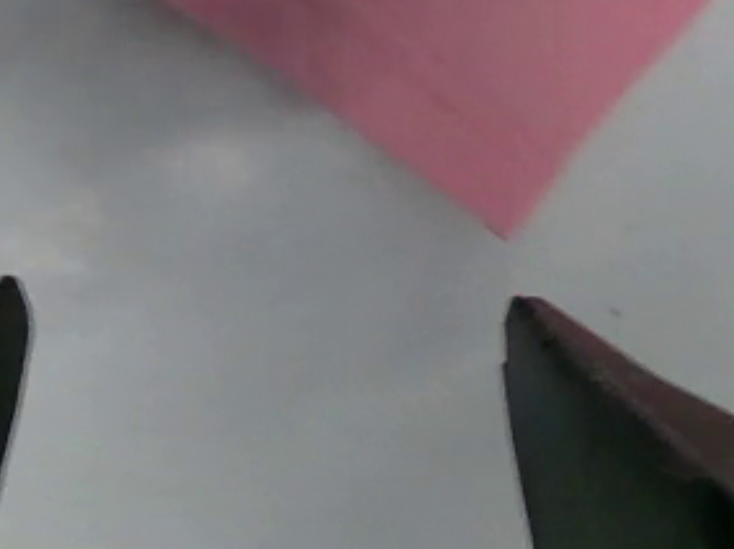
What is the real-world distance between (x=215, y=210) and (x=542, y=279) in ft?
0.28

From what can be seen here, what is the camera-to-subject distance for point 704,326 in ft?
0.91

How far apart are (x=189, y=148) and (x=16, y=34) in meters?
0.04

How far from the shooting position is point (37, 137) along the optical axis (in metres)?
0.20

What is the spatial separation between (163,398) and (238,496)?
0.04 metres

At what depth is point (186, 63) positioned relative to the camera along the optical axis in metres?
0.21

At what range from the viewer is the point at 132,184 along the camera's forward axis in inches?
8.49

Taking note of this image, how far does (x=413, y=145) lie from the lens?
23.1cm

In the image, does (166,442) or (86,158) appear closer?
(86,158)

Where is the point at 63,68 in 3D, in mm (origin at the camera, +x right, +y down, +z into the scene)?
(-62, -42, 201)

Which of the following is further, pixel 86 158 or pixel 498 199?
pixel 498 199

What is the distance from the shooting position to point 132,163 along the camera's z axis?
0.701ft

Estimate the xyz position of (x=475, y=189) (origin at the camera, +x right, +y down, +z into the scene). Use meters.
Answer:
(0.025, -0.020, 0.240)

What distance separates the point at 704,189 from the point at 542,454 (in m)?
0.15

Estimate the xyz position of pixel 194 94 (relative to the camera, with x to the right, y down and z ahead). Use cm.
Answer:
(-3.7, -3.9, 21.1)

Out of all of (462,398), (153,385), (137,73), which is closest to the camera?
(137,73)

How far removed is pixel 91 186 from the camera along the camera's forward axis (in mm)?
213

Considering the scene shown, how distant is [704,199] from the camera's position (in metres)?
0.26

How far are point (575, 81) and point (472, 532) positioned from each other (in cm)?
12.8

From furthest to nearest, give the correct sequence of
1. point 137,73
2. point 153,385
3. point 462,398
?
point 462,398 > point 153,385 > point 137,73

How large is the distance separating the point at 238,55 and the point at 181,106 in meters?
0.02

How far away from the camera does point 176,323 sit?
0.23 m
